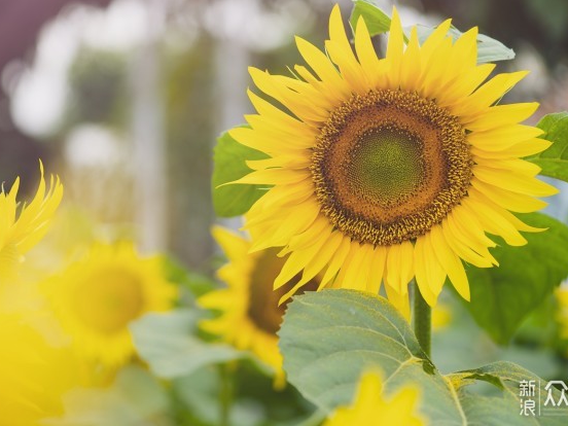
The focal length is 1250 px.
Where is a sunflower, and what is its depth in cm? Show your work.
Position in the image: (391, 164)
Endpoints: (237, 182), (548, 145)
Span in pixels = sqrt((548 - 237)^2 + (182 - 145)^2) = 313 px
Actual span: about 16.8 cm
Depth = focal length * actual span / span in pixels = 1250 * 16.8 / 313 = 67.1 cm
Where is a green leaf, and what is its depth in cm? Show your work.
Position in the image: (383, 25)
Endpoints: (354, 8), (512, 58)
Span in pixels = sqrt((512 - 354)^2 + (58 - 8)^2) = 166 px
Actual span: about 8.7 cm
Depth = focal length * actual span / span in pixels = 1250 * 8.7 / 166 = 65.5 cm
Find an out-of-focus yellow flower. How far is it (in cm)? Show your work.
Position in the image: (250, 300)
Endpoints: (236, 235), (277, 387)
Span in pixels = sqrt((277 - 236)^2 + (387 - 235)^2) = 157 px
Actual span: about 13.3 cm
Depth = focal length * actual span / span in pixels = 1250 * 13.3 / 157 = 105.9 cm
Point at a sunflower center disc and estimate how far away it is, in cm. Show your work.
Position in the image: (389, 167)
Endpoints: (317, 198), (463, 132)
Span in pixels = sqrt((463 - 317)^2 + (198 - 132)^2) = 160 px
Actual span: about 8.9 cm
Depth = focal length * actual span / span in pixels = 1250 * 8.9 / 160 = 69.5 cm
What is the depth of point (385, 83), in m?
0.67
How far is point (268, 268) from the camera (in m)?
1.06
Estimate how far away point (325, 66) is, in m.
0.65
